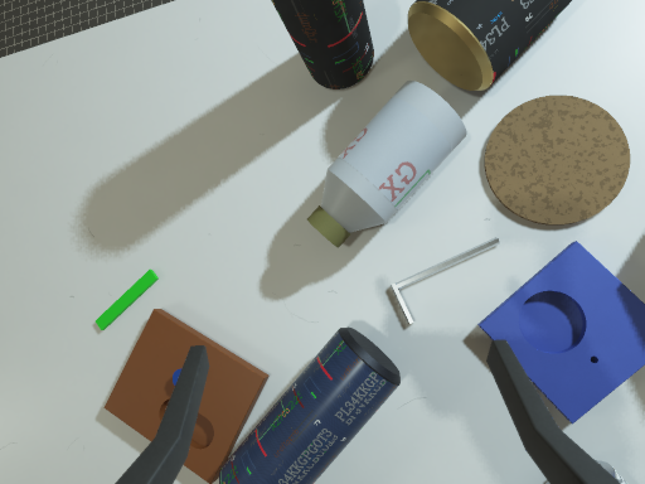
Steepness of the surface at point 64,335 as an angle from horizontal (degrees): 0 degrees
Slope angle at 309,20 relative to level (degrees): 90 degrees
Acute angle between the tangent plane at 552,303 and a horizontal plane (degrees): 0 degrees
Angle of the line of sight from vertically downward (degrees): 15 degrees
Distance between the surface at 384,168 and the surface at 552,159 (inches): 4.8 inches
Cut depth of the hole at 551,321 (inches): 0.3 inches
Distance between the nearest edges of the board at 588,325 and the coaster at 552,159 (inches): 0.5 inches
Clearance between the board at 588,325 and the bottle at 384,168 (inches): 3.6 inches
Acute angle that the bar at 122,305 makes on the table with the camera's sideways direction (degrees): 41 degrees
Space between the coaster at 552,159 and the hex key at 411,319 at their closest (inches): 0.8 inches
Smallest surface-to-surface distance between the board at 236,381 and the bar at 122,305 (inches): 0.8 inches
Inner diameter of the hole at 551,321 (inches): 1.6 inches
